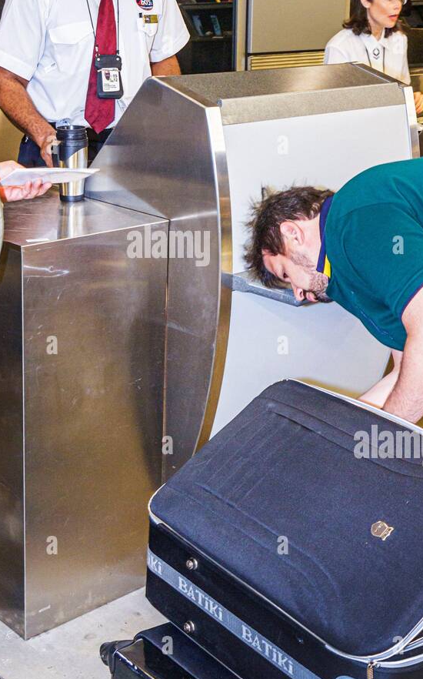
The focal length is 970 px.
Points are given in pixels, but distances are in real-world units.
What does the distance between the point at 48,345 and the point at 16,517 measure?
1.32 ft

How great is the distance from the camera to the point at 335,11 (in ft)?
18.1

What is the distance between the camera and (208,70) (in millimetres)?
4957

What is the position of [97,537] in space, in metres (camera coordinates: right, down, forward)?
(-0.27, 0.46, 2.30)

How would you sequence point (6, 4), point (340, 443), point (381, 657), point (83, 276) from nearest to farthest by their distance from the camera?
point (381, 657) → point (340, 443) → point (83, 276) → point (6, 4)

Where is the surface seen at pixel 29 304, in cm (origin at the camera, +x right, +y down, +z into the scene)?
(-38, -7, 199)

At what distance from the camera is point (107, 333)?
216 cm

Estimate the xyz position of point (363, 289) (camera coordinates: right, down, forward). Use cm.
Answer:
(27, -9, 173)

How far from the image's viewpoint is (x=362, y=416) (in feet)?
4.88

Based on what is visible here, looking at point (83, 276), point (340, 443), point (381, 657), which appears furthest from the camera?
point (83, 276)

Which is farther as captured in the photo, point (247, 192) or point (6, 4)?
point (6, 4)

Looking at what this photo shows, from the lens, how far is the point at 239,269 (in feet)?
6.86

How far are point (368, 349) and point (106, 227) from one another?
2.48 ft

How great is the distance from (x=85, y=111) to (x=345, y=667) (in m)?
1.90

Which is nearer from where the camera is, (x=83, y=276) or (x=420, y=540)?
(x=420, y=540)

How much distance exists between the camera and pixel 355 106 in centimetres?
230

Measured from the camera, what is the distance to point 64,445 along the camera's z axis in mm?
2156

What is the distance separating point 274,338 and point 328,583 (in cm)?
101

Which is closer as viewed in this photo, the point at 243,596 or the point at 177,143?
the point at 243,596

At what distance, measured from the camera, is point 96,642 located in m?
2.22

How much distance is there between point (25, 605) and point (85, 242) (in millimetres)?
830

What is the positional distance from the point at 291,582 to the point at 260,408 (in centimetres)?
35

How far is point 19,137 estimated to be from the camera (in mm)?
4302
